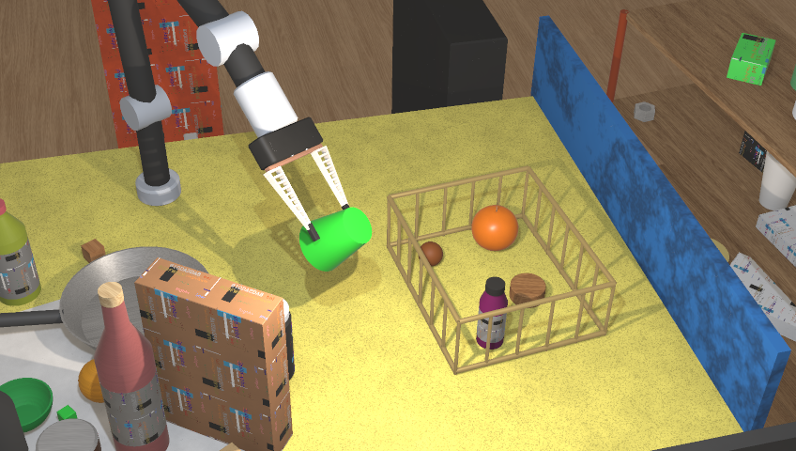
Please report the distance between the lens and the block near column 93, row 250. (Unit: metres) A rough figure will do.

roughly 1.8 m

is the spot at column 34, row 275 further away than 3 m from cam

no

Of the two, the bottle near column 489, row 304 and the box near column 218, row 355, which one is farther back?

the bottle

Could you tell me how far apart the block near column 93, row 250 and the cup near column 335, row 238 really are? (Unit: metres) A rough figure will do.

roughly 0.5 m

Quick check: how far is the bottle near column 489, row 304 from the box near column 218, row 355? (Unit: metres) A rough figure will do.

roughly 0.4 m

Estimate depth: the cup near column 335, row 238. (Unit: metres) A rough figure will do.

roughly 1.5 m

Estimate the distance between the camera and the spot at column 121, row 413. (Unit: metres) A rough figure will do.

roughly 1.4 m

